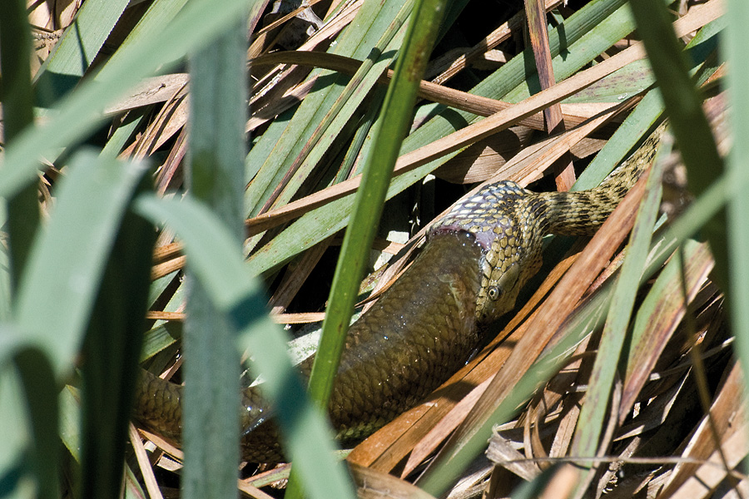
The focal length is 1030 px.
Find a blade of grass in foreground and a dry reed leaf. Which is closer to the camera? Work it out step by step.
Blade of grass in foreground: pixel (617, 321), depth: about 31.5 cm
Dry reed leaf: pixel (552, 314), depth: about 40.6 cm
Depths: 31.5 < 40.6
Answer: blade of grass in foreground
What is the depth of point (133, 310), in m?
0.278
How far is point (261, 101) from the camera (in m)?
0.546
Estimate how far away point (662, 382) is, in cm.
41.4
